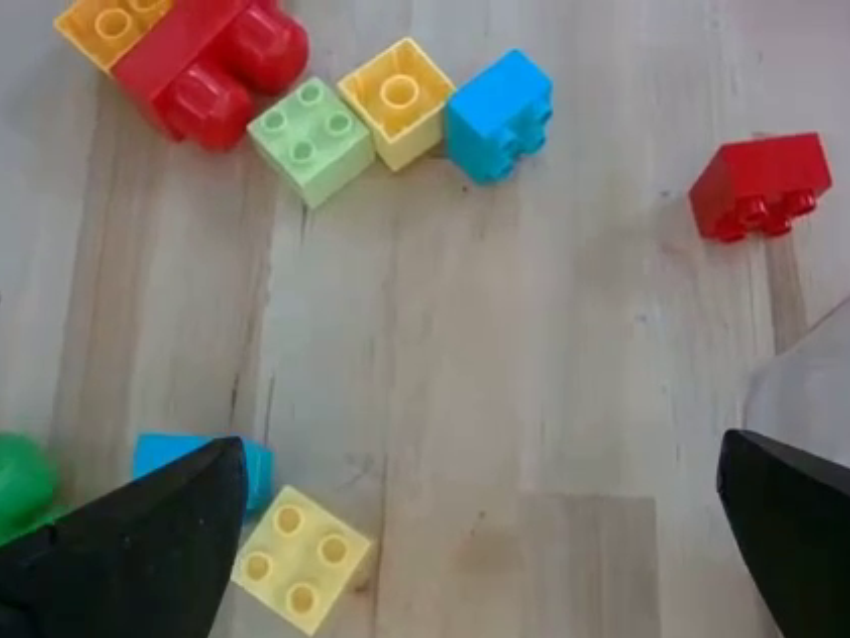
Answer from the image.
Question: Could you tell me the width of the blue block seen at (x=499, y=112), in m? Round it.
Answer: 0.04

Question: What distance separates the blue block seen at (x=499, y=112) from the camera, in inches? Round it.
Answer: 8

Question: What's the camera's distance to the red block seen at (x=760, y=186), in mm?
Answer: 206

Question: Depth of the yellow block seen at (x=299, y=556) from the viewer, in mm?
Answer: 192

